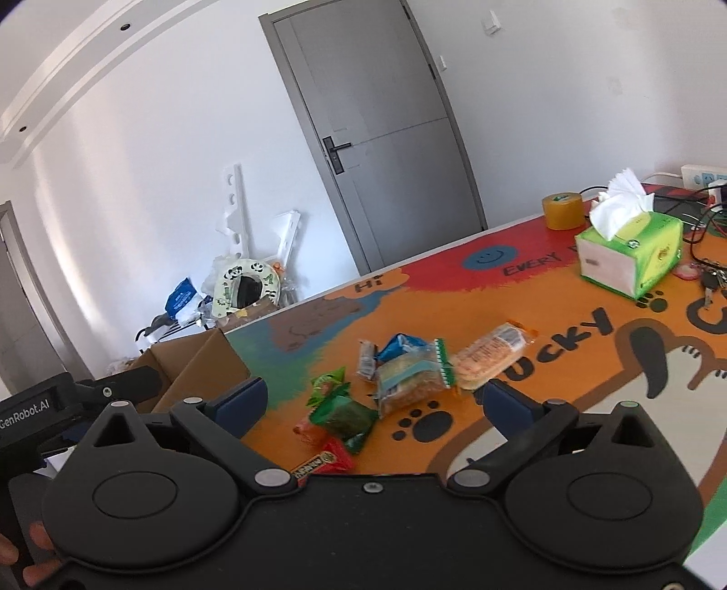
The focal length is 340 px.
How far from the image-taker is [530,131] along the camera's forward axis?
44.87 inches

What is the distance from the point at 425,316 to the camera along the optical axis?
453 millimetres

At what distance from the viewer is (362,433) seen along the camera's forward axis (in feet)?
0.937

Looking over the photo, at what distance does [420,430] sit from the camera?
27.9 cm

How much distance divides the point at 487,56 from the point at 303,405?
4.906 feet

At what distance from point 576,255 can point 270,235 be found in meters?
1.851

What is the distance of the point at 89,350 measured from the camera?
2.094 metres

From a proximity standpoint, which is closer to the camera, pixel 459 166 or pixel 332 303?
pixel 332 303

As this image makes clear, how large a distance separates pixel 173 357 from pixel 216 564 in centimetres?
47.0

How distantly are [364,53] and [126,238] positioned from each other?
1982 mm

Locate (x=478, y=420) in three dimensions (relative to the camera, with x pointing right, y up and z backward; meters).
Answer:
(0.088, -0.102, -0.264)

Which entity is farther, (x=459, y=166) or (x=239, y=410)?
(x=459, y=166)

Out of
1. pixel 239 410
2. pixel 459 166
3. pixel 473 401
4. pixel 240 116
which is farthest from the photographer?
pixel 459 166

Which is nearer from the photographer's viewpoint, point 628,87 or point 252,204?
point 628,87

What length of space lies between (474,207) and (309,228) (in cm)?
106.3

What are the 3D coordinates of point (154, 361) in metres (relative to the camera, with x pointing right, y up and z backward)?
(-0.328, -0.093, -0.425)

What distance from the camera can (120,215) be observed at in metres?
1.818

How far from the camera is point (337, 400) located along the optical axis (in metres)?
0.287

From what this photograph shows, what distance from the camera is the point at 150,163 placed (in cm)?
172.3

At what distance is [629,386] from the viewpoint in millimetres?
218

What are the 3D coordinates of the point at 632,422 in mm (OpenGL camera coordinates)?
(70, -33, -67)

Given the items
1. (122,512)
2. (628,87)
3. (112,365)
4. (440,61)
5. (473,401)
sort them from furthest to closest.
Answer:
(112,365)
(440,61)
(628,87)
(473,401)
(122,512)

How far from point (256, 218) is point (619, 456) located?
6.954 feet
